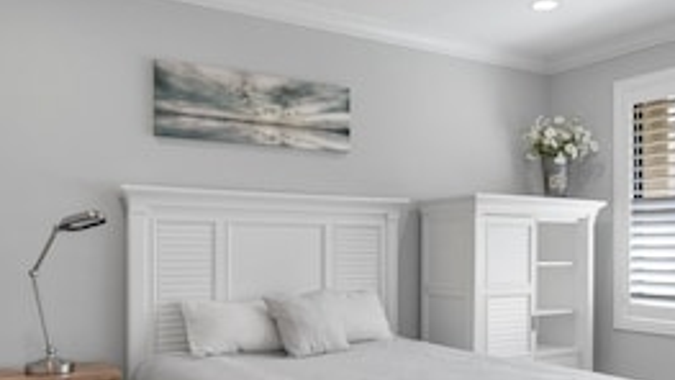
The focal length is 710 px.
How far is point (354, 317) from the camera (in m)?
3.67
